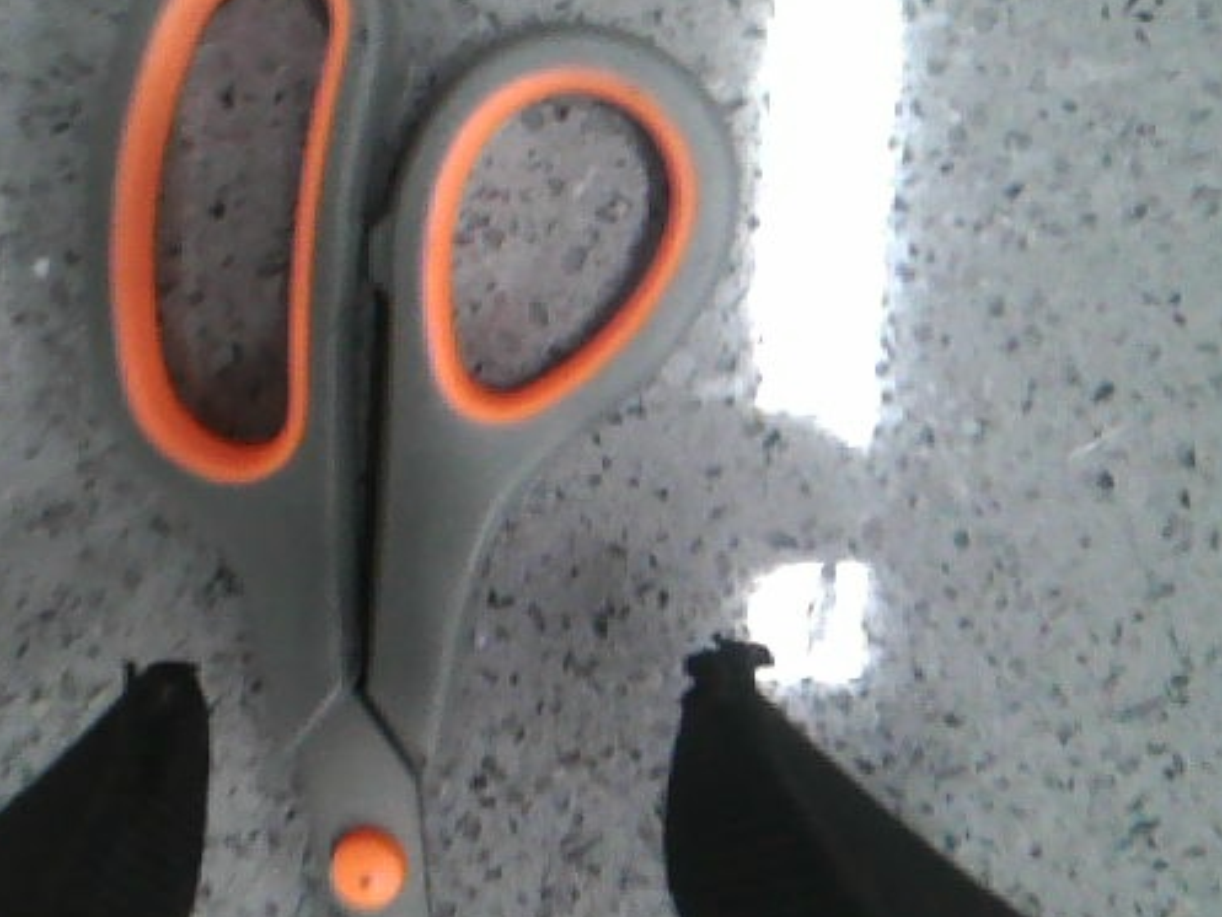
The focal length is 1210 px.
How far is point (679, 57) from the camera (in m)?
0.151
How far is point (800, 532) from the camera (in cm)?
15.9
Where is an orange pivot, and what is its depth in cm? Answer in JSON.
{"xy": [370, 869], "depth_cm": 16.2}
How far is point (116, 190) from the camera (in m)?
0.149
